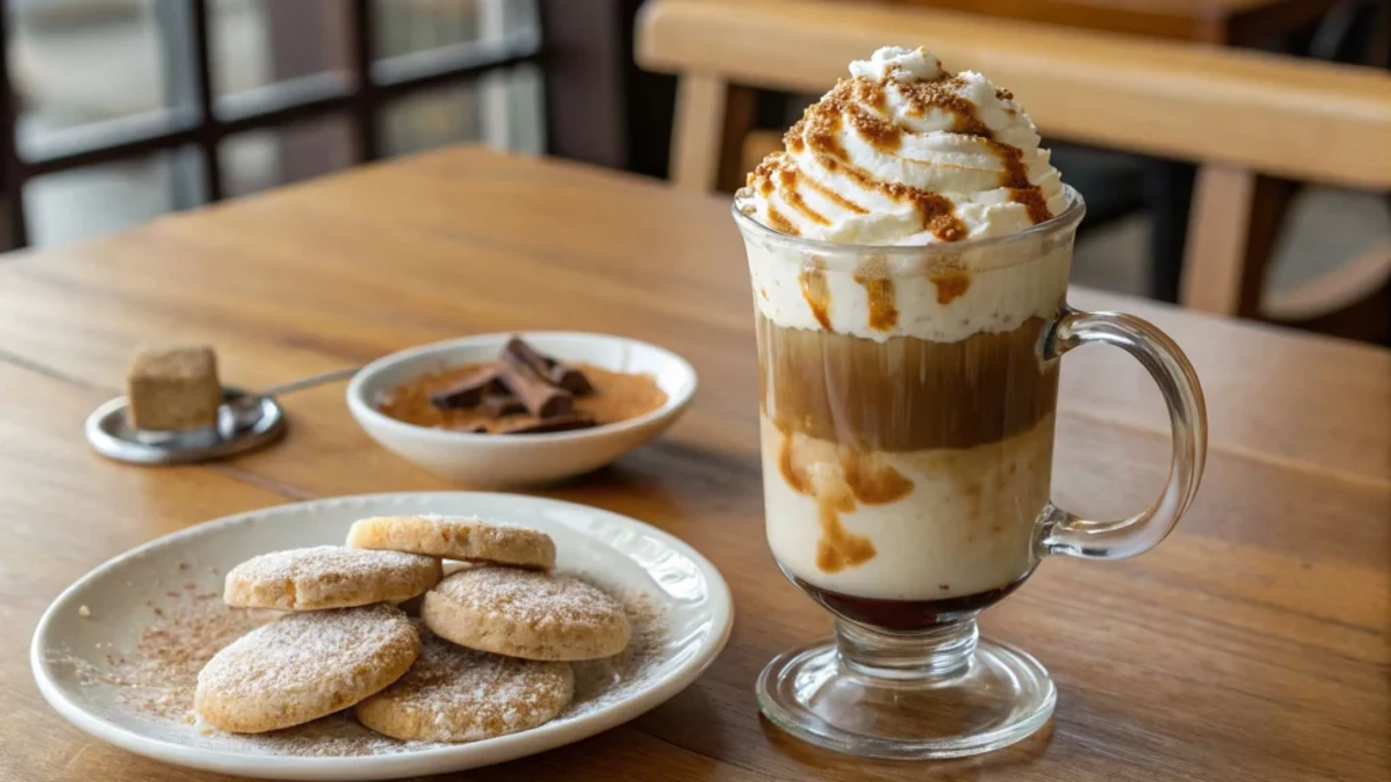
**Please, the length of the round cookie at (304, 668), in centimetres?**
About 5.9 centimetres, I think.

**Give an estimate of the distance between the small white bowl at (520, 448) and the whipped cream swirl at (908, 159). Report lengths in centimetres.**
It comes to 21.5 centimetres.

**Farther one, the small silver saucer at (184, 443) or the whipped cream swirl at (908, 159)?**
Probably the small silver saucer.

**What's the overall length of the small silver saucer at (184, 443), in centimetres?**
It's about 6.9 centimetres long.

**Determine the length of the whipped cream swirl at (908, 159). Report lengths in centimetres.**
It's 7.8 centimetres long.

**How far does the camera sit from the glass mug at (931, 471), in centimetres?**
I'd estimate 65.9 centimetres.

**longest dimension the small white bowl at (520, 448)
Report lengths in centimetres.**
That's around 11.1 centimetres.

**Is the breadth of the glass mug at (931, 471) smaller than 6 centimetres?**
no

